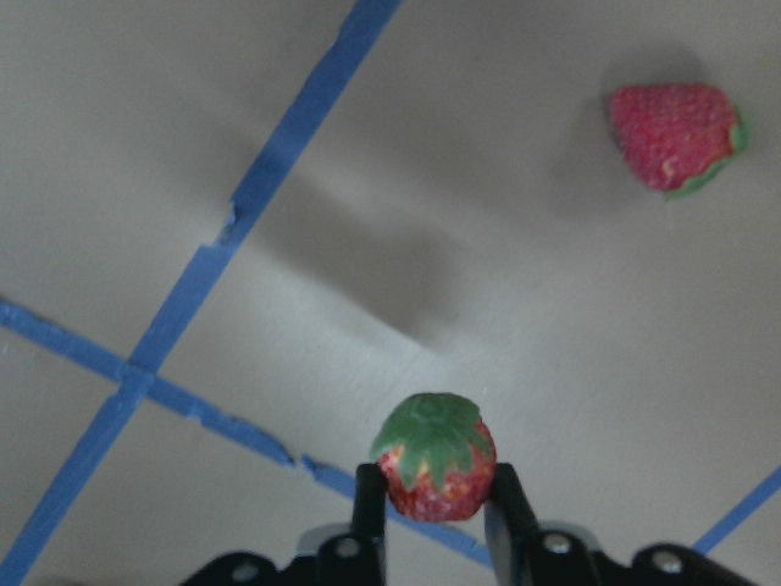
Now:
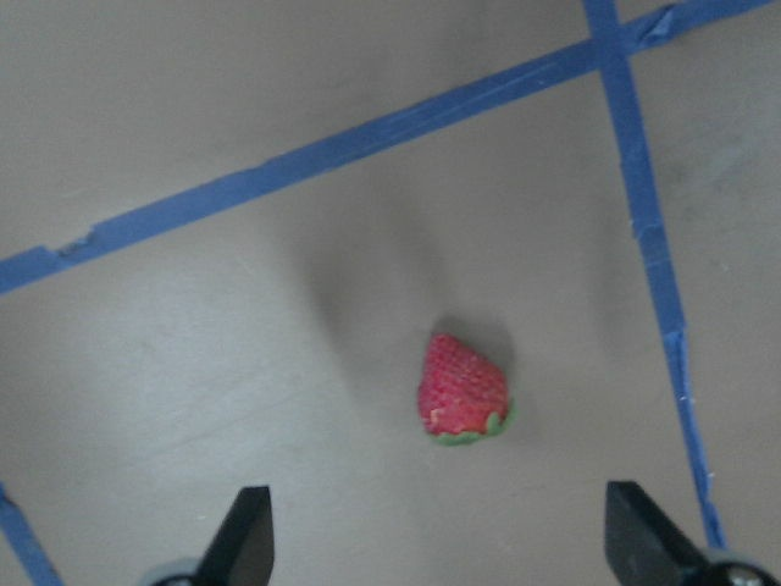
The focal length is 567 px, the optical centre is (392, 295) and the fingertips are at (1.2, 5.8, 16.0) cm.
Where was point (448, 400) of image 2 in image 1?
[675, 144]
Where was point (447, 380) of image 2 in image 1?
[660, 126]
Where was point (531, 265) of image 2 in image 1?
out of view
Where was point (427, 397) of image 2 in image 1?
[648, 156]
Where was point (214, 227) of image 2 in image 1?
[335, 128]
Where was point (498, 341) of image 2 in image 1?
[676, 61]
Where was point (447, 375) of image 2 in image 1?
[657, 121]
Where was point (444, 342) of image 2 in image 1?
[628, 94]
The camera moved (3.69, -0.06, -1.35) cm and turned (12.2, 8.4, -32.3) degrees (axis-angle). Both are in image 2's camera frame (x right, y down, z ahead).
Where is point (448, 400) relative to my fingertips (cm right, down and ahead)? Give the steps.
Match in image 1: (675, 144)
Lens distortion: small
Corrected for the turn = (675, 144) rotated by (-12.2, -8.4, 32.3) degrees = (582, 407)
Disparity in x = 582 - 448 = 134 px
Pixels from centre = 582 - 392 = 190 px
Depth = (focal length * move right - pixels from centre * move ahead) / disparity = (567 * 3.69 - 190 * (-1.35)) / 134 = (2092.23 - (-256.5)) / 134 = 2348.73 / 134 = 17.5 cm
Right of the camera = (x - centre x) * depth / focal length = (448 - 392) * 17.5 / 567 = 1.7 cm
Down from the camera = (y - centre y) * depth / focal length = (400 - 295) * 17.5 / 567 = 3.2 cm
Offset = (right, down, depth) - fingertips = (1.7, 3.2, 17.5) - (1.2, 5.8, 16.0) = (0.5, -2.6, 1.5) cm
Between the fingers? no
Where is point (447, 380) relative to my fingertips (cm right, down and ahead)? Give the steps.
Match in image 1: (660, 126)
Lens distortion: small
Corrected for the turn = (660, 126) rotated by (-12.2, -8.4, 32.3) degrees = (578, 385)
Disparity in x = 578 - 447 = 131 px
Pixels from centre = 578 - 392 = 186 px
Depth = (focal length * move right - pixels from centre * move ahead) / disparity = (567 * 3.69 - 186 * (-1.35)) / 131 = (2092.23 - (-251.1)) / 131 = 2343.33 / 131 = 17.9 cm
Right of the camera = (x - centre x) * depth / focal length = (447 - 392) * 17.9 / 567 = 1.7 cm
Down from the camera = (y - centre y) * depth / focal length = (380 - 295) * 17.9 / 567 = 2.7 cm
Offset = (right, down, depth) - fingertips = (1.7, 2.7, 17.9) - (1.2, 5.8, 16.0) = (0.5, -3.1, 1.9) cm
Between the fingers? no
